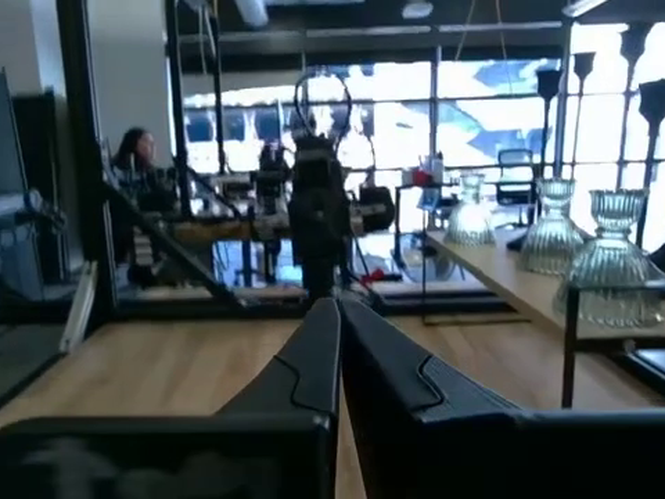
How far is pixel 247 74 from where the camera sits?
12.065 feet

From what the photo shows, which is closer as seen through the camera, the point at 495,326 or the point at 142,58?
the point at 495,326

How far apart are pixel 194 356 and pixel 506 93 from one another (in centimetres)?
389.8

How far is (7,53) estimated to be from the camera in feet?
8.174

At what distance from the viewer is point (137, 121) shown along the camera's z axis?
9.526ft

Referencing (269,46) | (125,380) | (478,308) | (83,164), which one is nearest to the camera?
(125,380)

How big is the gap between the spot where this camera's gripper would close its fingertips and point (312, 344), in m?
0.031

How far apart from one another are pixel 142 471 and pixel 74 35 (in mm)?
780

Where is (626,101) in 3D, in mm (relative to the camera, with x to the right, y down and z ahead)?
(2292, -1152, 3627)

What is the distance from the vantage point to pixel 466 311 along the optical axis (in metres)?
0.766

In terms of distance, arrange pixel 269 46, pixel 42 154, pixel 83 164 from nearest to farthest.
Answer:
pixel 83 164
pixel 42 154
pixel 269 46

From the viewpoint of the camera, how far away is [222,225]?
6.005ft

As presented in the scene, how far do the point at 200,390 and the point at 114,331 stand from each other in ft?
0.867

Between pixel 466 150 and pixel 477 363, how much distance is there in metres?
3.604

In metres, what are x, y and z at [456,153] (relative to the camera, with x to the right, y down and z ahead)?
(1.052, -0.823, 3.914)

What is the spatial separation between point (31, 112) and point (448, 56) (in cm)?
311.4

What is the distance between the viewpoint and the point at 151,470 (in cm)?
3.3

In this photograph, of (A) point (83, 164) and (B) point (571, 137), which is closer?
(A) point (83, 164)

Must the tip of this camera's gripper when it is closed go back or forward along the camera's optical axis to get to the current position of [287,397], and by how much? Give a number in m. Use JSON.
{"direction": "back", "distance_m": 0.048}

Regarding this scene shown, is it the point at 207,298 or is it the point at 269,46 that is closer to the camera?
the point at 207,298

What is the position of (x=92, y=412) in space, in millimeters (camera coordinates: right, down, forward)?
(-261, 177, 472)

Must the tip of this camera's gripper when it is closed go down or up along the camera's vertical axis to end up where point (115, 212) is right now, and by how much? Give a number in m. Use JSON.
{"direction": "up", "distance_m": 0.077}

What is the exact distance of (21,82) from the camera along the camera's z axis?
8.455 feet

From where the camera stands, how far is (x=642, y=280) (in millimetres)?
304

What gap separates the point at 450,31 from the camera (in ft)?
12.207

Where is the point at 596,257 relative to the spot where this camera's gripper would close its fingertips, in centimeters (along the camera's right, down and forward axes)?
(18.2, -1.3, 21.7)
